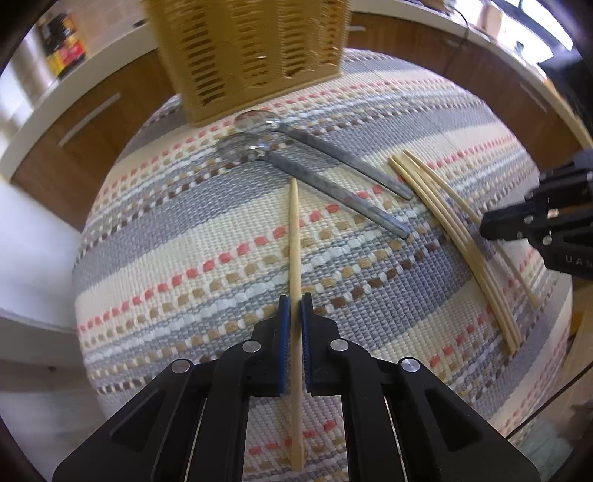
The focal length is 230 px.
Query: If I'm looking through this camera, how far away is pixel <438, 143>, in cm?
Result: Approximately 17.5 centimeters.
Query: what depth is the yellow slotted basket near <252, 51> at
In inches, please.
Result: Somewhere near 5.4 inches.
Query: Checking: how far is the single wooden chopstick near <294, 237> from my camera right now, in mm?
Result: Maybe 144 millimeters.
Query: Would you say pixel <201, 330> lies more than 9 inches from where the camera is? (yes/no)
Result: no
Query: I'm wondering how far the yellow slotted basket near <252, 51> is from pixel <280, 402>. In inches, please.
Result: Somewhere around 10.2 inches.
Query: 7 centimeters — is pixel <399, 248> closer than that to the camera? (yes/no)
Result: no
